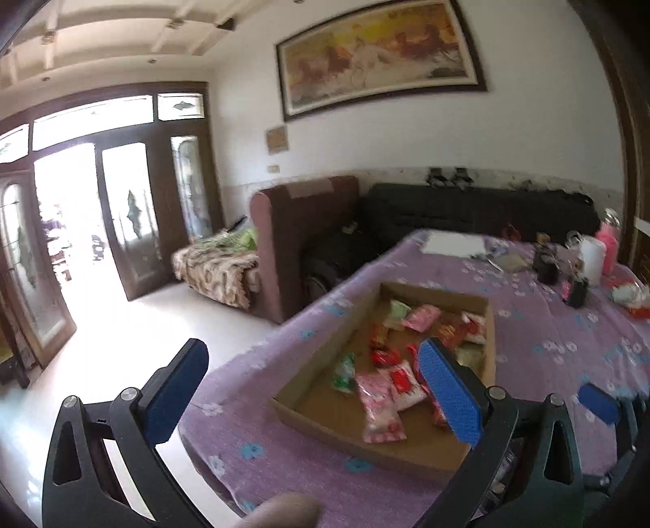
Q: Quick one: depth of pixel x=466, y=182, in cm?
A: 137.3 centimeters
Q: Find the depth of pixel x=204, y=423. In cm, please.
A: 21.3 centimeters
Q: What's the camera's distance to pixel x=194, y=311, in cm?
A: 206.6 centimeters
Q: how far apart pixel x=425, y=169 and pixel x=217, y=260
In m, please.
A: 1.725 meters
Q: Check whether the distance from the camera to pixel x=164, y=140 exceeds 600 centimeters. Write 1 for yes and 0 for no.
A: 0
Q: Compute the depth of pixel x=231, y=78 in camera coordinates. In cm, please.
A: 222.6 centimeters
